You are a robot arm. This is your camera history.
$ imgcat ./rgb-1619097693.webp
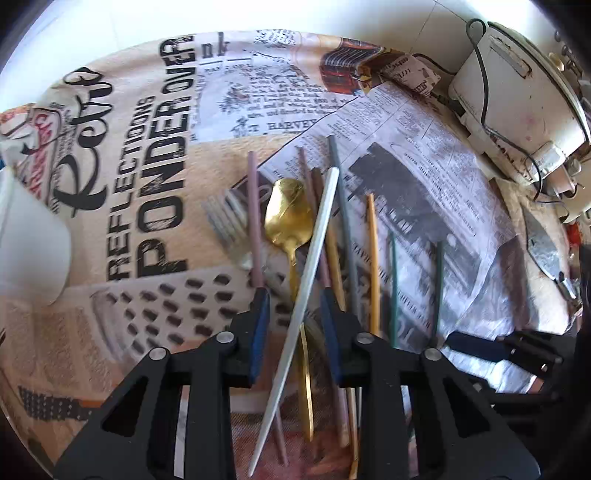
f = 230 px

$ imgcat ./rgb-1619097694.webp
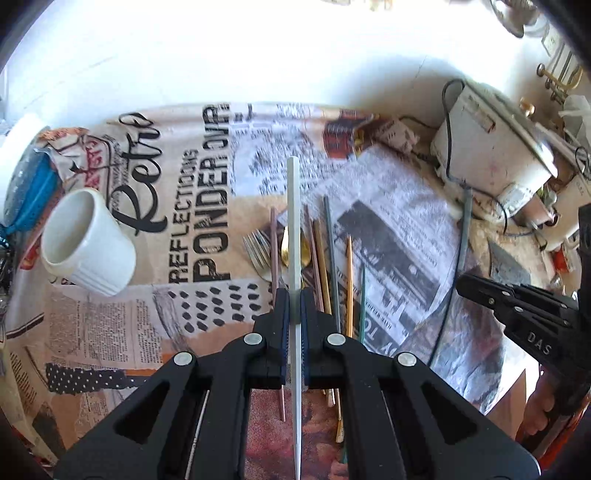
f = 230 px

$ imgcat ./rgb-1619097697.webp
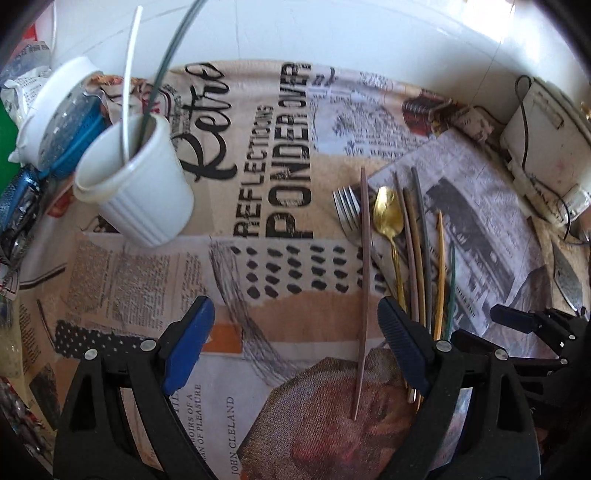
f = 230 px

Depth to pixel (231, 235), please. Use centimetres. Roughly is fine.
19
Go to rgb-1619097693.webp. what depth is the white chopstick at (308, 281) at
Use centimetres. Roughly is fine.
13
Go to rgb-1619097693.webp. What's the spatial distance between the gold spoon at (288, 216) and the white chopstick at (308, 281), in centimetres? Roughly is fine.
4
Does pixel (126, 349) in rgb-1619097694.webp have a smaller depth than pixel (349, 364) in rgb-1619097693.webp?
No.
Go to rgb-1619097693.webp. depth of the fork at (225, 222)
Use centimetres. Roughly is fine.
15
